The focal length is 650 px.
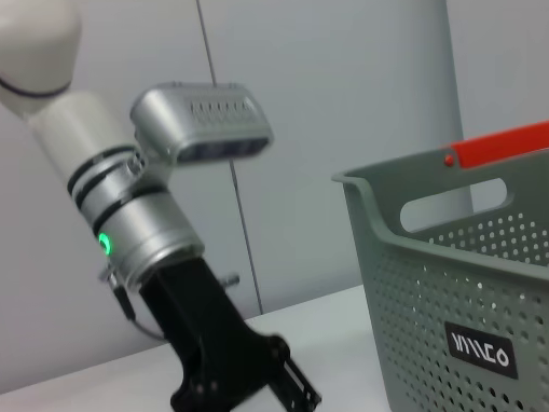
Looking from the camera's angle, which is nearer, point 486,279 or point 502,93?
point 486,279

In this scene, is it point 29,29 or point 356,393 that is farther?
point 356,393

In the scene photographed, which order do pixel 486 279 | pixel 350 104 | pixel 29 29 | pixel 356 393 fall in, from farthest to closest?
pixel 350 104 → pixel 356 393 → pixel 29 29 → pixel 486 279

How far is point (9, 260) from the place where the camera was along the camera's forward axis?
79.4 cm

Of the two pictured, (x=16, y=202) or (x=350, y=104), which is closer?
(x=16, y=202)

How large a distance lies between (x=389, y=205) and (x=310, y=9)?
1.402ft

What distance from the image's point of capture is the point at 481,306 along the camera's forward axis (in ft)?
1.15

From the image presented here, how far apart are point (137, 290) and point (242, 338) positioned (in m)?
0.08

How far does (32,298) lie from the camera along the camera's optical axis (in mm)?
806

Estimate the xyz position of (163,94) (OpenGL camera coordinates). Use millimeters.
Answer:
(-75, 75, -446)

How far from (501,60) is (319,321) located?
1.279 feet

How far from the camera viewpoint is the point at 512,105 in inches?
31.36

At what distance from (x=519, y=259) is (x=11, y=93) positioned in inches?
17.35

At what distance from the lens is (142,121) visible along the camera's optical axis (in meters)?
0.45

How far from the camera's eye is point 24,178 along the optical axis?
789 mm

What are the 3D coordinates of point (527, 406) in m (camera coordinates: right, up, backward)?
(0.132, -0.104, -0.336)

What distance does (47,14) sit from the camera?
47.4cm

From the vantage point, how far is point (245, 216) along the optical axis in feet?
2.87

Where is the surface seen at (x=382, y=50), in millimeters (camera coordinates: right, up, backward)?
(150, 216, -904)

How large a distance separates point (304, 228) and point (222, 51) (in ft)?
0.85

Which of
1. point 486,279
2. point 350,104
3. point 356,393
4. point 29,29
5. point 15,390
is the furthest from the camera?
point 350,104

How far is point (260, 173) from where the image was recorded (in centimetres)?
87.4

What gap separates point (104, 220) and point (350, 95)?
513 mm
